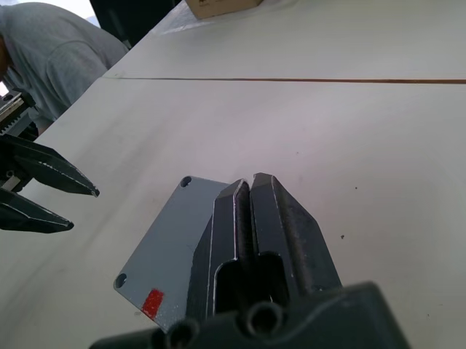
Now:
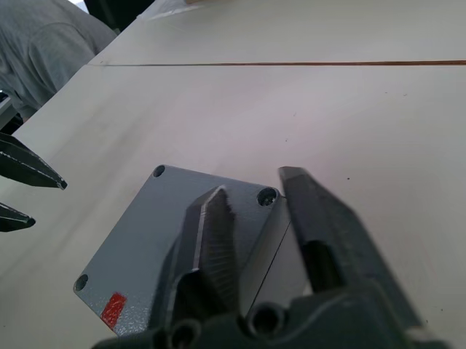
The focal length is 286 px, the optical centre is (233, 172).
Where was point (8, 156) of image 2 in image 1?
[50, 167]
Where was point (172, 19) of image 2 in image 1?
[183, 34]
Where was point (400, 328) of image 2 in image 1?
on the gripper
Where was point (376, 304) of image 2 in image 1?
on the gripper
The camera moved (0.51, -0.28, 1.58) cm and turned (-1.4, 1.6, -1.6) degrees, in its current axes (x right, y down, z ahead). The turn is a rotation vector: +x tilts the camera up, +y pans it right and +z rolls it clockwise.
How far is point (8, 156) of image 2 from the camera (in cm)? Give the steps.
Same point in image 1: (50, 167)
Lens distortion: small
With the camera's turn undone = (50, 167) rotated by (1.4, -1.6, 1.6) degrees = (39, 155)
Disparity in x = 39 − 8 = 31 px
Pixels from centre = 39 − 233 = -194 px
Depth = (focal length × move right − pixels from centre × move ahead) / disparity = (286 × 0.51 − (-194) × 1.58) / 31 = (145.86 − (-306.52)) / 31 = 452.38 / 31 = 14.6 cm
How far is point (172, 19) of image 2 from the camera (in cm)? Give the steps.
Same point in image 1: (183, 34)
Lens distortion: small
With the camera's turn undone = (183, 34) rotated by (1.4, -1.6, 1.6) degrees = (178, 23)
Disparity in x = 178 − 172 = 6 px, too small to triangulate
Estimated depth ≈ 41.4 cm
